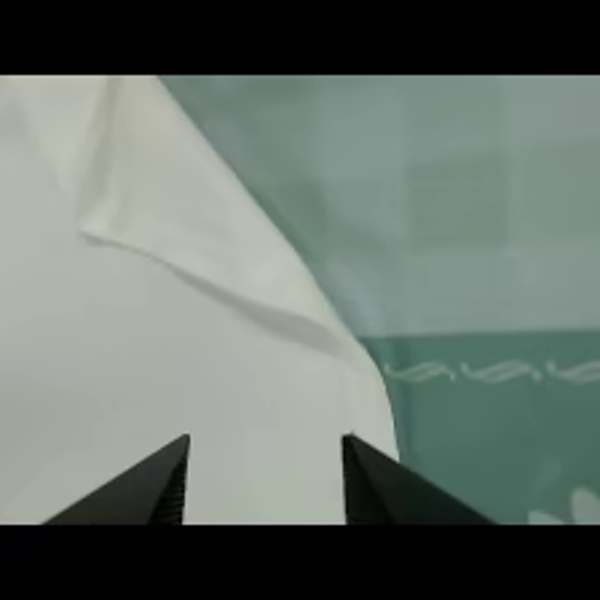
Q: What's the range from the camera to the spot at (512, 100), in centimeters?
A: 25.1 cm.
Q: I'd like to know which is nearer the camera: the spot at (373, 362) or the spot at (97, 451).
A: The spot at (373, 362).
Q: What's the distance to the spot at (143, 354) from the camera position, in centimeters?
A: 36.2 cm.
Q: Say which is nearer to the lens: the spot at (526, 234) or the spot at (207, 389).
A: The spot at (526, 234).
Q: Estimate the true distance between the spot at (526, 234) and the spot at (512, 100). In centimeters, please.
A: 5.5 cm.
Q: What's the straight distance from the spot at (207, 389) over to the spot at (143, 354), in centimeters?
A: 4.5 cm.
